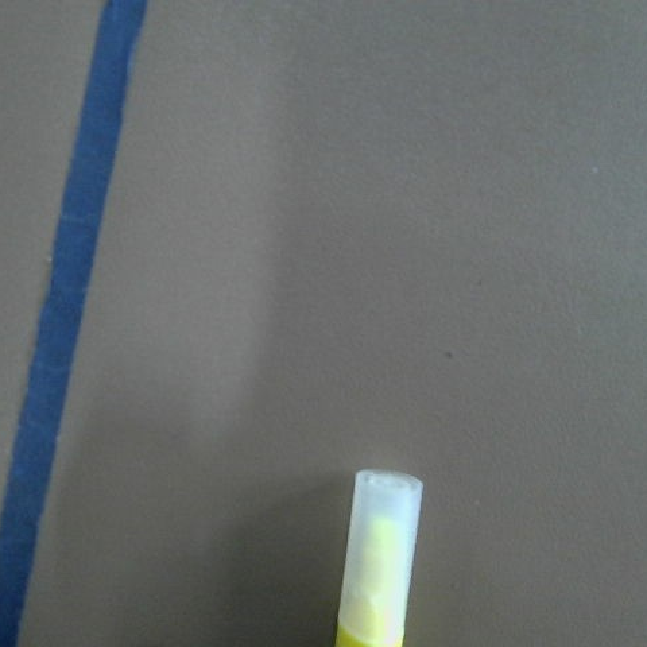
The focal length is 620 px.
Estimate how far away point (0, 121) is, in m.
0.147
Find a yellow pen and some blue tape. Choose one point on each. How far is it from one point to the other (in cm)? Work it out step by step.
Yellow pen: at (386, 499), depth ≈ 14.4 cm
Blue tape: at (86, 188), depth ≈ 14.8 cm
Difference across the image ≈ 10.2 cm
Depth difference = 14.8 - 14.4 = 0.4 cm
Distance = sqrt(difference across the image^2 + depth difference^2) = sqrt(10.2^2 + 0.4^2) = 10.2 cm
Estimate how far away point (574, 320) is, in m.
0.151
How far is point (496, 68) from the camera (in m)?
0.148
